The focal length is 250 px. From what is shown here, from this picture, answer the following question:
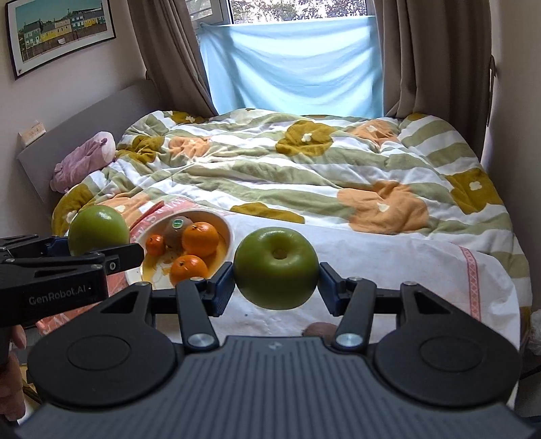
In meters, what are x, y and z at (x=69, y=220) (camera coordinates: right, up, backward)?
(-0.874, -0.055, -0.823)

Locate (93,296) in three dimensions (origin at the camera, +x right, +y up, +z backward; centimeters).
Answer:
(-8.6, -4.2, -9.3)

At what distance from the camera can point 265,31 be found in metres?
1.272

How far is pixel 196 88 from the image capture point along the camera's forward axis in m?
1.490

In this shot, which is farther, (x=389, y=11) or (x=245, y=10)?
(x=245, y=10)

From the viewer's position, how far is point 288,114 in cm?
118.2

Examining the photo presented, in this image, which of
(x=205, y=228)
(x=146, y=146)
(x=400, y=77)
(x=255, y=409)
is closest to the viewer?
(x=255, y=409)

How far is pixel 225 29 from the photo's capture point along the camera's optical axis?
1.323 m

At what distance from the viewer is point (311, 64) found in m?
1.337

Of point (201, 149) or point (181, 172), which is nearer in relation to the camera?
point (181, 172)

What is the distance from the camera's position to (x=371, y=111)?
54.39 inches

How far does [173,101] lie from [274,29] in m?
0.854

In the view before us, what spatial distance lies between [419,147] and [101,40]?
1.924 m

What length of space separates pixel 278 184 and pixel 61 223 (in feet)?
3.157

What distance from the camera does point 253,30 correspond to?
4.232 ft

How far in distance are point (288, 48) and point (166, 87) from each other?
883 mm

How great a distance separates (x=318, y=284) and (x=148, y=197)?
0.993m

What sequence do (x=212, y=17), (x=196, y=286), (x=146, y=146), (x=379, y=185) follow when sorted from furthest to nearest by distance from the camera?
(x=212, y=17) > (x=146, y=146) > (x=379, y=185) > (x=196, y=286)

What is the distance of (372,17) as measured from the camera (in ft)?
3.305

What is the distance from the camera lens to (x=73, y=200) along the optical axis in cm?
86.3

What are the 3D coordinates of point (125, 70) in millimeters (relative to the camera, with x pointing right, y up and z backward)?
(-1023, 960, -1339)

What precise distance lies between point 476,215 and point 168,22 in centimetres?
186.1

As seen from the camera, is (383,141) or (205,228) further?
(383,141)
